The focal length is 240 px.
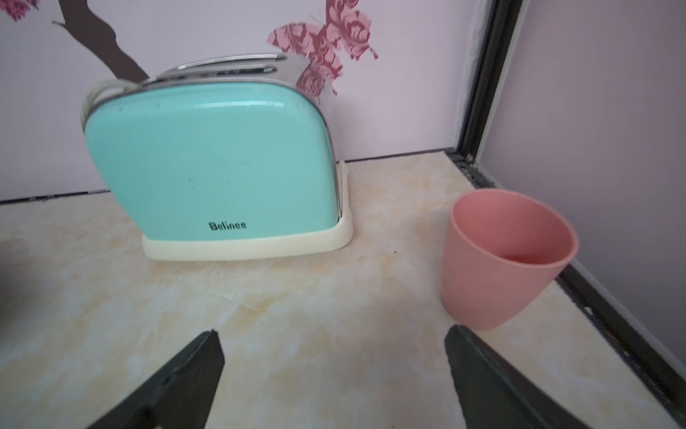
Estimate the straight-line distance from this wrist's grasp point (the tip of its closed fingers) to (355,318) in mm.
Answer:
162

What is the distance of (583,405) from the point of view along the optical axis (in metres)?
0.182

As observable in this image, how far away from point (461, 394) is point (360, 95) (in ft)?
1.514

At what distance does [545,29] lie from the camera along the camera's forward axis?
0.314m

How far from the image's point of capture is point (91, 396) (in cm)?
21.6

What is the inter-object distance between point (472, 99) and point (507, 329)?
0.387m

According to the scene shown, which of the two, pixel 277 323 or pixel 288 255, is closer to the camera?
pixel 277 323

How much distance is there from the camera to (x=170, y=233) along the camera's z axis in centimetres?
29.4

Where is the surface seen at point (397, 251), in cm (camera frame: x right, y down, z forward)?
(8.0, 5.3, 30.5)

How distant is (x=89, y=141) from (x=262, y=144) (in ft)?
0.561

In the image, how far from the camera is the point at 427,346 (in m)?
0.221

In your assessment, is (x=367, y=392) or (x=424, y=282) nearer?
(x=367, y=392)

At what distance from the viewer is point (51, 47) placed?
1.246 feet

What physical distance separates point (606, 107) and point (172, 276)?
535mm

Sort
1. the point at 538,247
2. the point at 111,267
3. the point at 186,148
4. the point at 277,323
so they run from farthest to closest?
1. the point at 111,267
2. the point at 277,323
3. the point at 186,148
4. the point at 538,247

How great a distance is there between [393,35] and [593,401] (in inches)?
19.01

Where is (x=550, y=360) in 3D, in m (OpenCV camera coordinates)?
(0.185, 0.122, 0.205)

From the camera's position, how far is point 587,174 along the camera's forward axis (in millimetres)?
285

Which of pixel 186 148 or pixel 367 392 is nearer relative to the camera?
pixel 367 392

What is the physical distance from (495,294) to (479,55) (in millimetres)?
408

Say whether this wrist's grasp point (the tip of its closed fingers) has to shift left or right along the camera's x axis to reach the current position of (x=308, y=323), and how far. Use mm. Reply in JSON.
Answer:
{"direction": "left", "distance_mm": 28}

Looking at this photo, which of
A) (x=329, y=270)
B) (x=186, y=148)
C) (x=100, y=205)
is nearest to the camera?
(x=186, y=148)

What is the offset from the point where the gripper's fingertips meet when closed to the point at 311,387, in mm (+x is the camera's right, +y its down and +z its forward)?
(-20, 94, 110)

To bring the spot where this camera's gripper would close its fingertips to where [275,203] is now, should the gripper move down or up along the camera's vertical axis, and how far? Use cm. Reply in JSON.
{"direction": "up", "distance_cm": 5.4}

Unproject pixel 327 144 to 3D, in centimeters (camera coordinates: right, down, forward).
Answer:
(-0.7, -5.7, 23.8)

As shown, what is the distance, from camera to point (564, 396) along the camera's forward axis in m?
0.187

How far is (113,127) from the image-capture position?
0.223 meters
